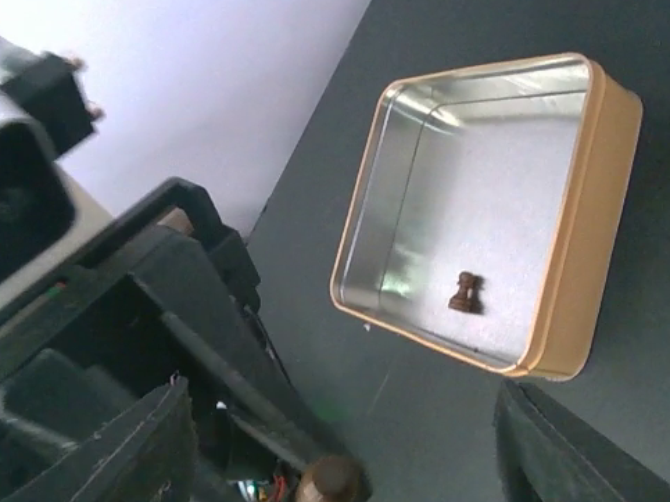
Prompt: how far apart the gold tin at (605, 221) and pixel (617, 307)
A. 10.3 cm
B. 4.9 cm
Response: B

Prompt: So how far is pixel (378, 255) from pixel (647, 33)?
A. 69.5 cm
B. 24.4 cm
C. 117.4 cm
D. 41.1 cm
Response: B

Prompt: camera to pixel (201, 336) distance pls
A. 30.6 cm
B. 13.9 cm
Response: B

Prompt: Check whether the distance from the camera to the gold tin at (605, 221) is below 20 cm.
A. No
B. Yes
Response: A

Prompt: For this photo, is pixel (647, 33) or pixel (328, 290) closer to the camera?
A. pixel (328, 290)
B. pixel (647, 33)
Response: B

